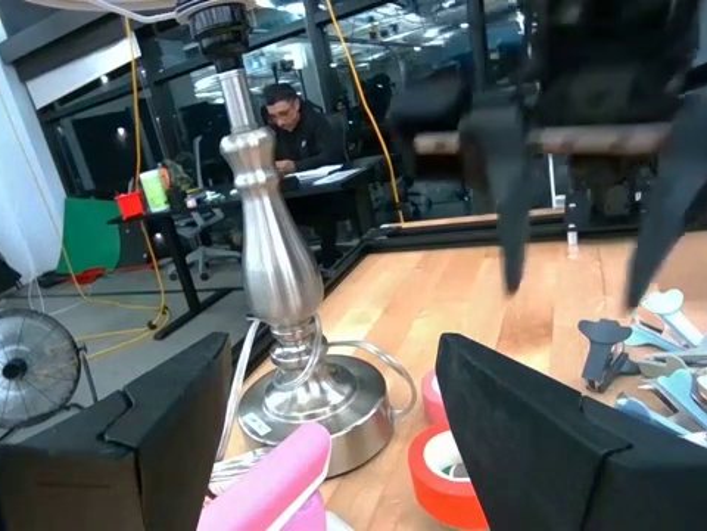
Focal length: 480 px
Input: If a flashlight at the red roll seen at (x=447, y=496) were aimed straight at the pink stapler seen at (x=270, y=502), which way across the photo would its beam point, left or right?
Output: Left
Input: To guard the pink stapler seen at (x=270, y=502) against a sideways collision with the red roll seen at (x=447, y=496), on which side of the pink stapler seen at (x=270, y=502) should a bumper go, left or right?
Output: Right
